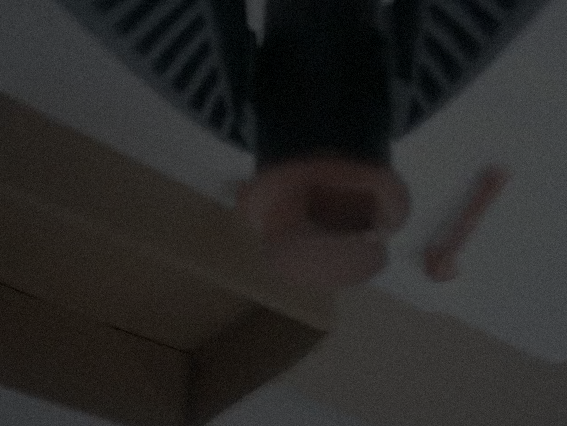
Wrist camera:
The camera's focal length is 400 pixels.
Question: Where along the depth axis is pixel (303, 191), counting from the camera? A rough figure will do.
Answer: In this image, the depth of pixel (303, 191) is roughly 4in.

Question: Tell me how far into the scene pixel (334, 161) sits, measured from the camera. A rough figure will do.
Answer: The camera is separated from pixel (334, 161) by 4in.

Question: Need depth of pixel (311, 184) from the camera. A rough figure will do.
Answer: The z-distance from the camera to pixel (311, 184) is 4in.

